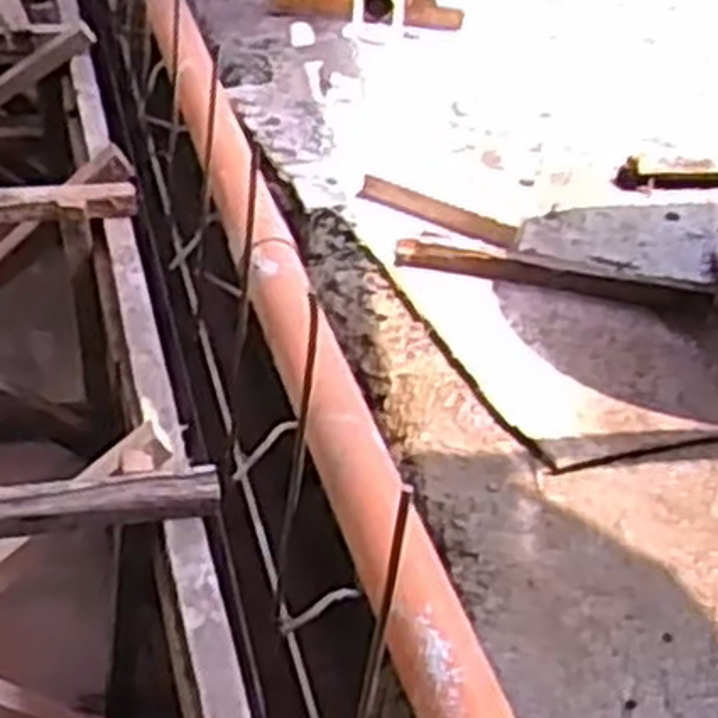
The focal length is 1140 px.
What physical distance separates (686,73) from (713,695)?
131.8 centimetres

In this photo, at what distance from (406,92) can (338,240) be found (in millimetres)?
455

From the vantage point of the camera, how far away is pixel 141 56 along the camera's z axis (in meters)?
2.286

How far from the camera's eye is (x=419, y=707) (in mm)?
1027

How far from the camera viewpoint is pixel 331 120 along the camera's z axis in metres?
1.906

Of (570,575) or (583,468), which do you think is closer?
(570,575)

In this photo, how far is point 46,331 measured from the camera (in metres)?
2.521

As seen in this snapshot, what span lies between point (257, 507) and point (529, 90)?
95.8 cm

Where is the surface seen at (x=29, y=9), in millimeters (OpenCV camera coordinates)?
(-648, -687, 2244)

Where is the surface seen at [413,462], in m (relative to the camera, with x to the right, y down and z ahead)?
(0.064, 0.122, 1.347)

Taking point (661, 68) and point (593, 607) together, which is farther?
point (661, 68)

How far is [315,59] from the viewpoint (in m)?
2.079

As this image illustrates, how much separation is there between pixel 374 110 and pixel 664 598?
1046mm

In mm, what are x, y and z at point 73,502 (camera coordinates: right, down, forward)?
(-321, 161, 1257)

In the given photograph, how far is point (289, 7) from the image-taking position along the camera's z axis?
7.238ft

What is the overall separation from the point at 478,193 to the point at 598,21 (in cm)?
76.8

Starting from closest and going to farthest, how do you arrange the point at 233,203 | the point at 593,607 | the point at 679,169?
the point at 593,607 < the point at 233,203 < the point at 679,169

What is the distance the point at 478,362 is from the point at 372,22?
0.796 metres

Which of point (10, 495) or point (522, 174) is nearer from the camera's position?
point (10, 495)

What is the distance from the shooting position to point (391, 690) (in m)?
1.126

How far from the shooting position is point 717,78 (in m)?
2.063

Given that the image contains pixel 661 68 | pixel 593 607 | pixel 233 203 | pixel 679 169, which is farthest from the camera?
pixel 661 68

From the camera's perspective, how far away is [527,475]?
131.2cm
